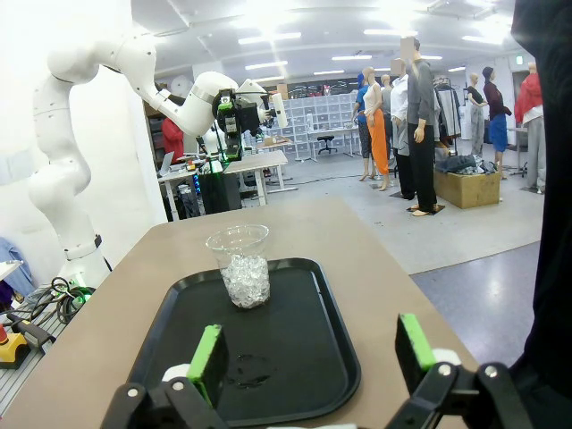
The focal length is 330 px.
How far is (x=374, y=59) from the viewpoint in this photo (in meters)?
5.472

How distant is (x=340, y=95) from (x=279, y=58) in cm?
129.1

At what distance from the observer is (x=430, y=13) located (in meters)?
3.958

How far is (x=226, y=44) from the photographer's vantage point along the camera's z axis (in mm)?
4719

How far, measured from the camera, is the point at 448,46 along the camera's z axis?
544.1cm

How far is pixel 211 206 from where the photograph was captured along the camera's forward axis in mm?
3316

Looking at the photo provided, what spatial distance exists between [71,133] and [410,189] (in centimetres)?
387.9

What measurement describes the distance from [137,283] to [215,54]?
5.480 m

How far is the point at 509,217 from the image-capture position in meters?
2.813

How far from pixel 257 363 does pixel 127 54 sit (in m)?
0.756

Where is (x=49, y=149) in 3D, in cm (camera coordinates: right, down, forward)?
(-60.0, -19.7, 68.9)

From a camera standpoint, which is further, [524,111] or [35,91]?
[524,111]

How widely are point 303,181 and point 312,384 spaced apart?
16.885 feet

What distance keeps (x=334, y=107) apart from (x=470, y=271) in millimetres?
4357

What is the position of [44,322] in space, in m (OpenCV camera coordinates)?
(-0.621, 0.256, 0.676)

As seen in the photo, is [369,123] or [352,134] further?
[352,134]

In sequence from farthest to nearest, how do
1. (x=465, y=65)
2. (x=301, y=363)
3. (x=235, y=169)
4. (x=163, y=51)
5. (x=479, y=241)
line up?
(x=465, y=65)
(x=163, y=51)
(x=235, y=169)
(x=479, y=241)
(x=301, y=363)

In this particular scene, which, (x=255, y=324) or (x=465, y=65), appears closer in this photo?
(x=255, y=324)

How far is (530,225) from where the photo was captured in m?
2.540

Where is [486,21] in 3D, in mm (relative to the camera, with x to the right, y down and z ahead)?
(3494, -3439, 3886)

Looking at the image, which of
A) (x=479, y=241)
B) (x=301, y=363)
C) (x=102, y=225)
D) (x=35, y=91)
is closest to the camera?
(x=301, y=363)

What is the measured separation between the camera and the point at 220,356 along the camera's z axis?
4.72 inches

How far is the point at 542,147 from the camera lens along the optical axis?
3097mm
